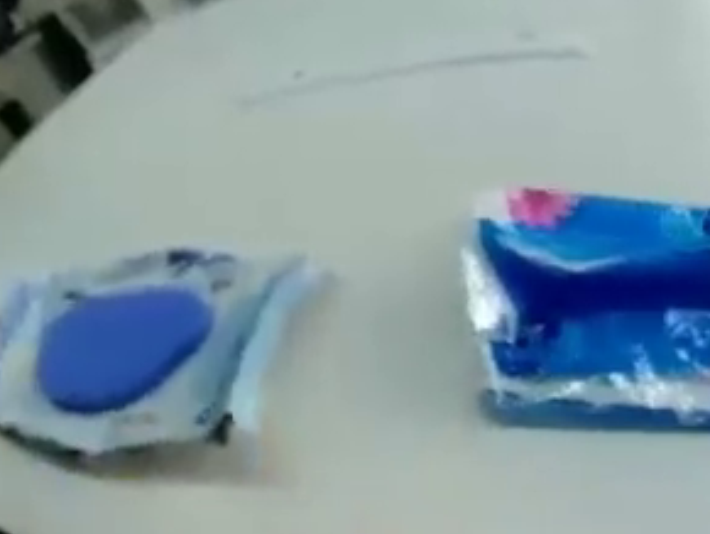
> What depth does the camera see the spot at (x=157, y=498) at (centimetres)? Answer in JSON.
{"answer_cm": 17.5}
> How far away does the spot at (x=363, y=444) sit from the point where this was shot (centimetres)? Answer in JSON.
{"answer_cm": 17.5}
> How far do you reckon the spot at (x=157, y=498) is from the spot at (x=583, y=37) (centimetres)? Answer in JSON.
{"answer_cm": 43.0}
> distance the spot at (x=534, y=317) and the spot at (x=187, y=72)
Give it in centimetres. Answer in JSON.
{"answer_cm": 55.0}
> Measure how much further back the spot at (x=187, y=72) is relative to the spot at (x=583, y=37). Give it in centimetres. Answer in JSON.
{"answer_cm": 22.5}
